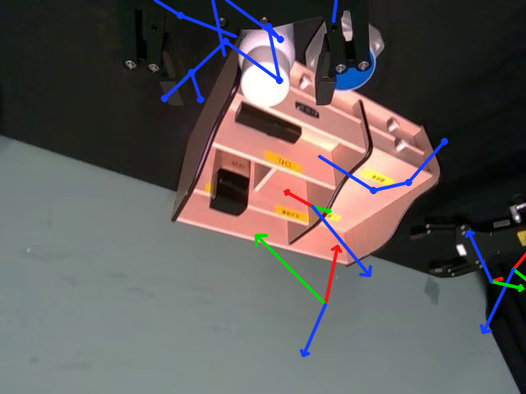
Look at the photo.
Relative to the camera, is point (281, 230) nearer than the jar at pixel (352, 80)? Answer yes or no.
No
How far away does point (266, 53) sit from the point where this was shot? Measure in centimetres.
22 cm
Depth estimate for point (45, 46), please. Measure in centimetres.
36 cm
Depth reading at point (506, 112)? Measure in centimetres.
42 cm
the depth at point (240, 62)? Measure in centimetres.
24 cm
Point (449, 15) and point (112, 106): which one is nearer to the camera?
Point (449, 15)
